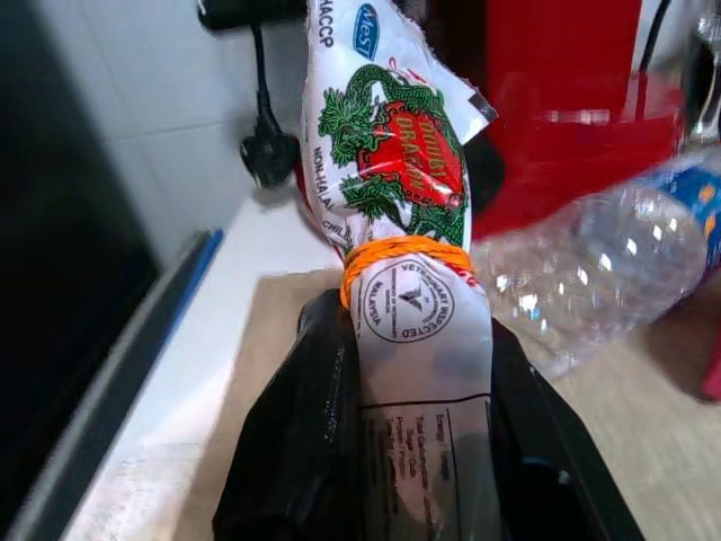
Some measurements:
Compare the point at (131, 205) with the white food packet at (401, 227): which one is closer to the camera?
white food packet at (401, 227)

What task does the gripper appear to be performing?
Grasping a tied food packet.

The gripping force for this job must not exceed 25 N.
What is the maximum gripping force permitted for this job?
25 N.

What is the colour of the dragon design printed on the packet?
The dragon design is green.

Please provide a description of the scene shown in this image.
A black gripper is positioned at a printed white food packet tied with an orange band, on a surface with a clear plastic bottle lying nearby and a red object in the background.

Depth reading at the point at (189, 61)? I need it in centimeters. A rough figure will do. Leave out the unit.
41

